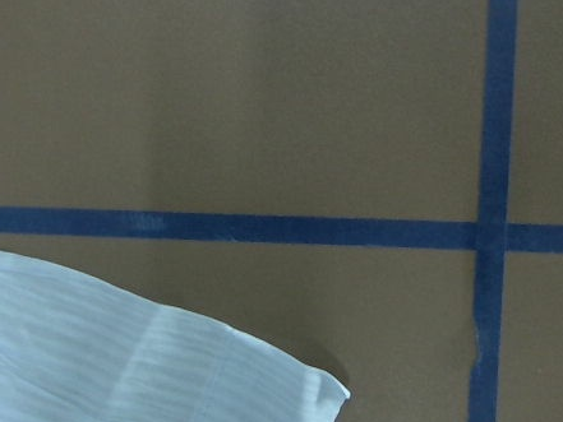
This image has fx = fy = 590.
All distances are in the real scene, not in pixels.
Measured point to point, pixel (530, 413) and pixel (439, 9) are 15 centimeters apart.
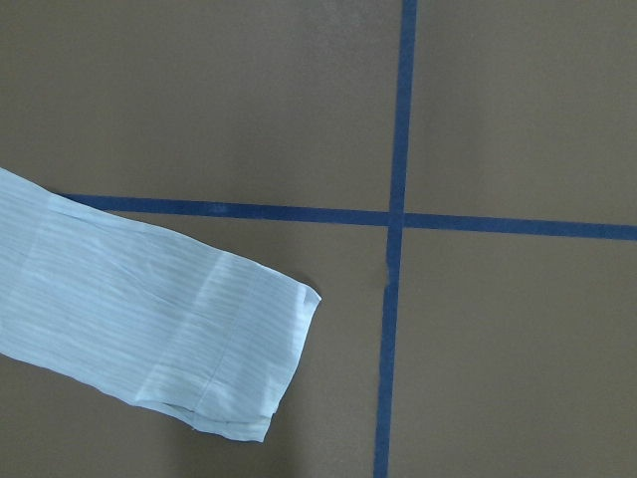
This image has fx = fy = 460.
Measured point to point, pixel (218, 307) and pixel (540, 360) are 22 centimeters apart.
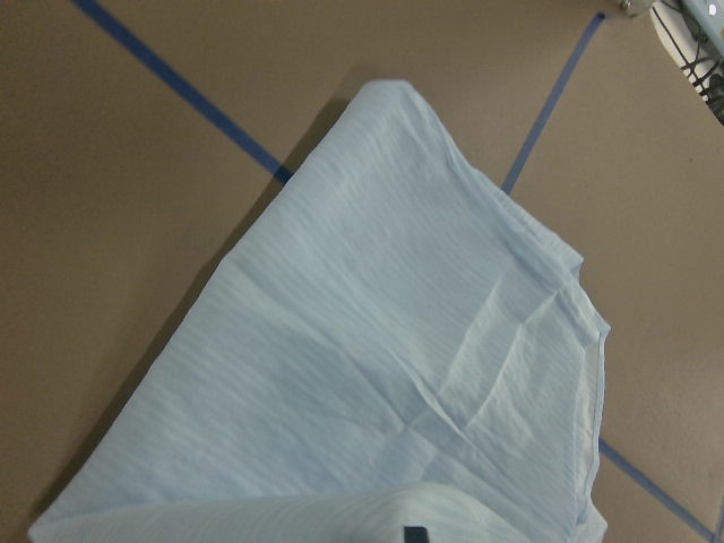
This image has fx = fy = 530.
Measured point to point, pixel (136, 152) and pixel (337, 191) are 13 centimeters apart.
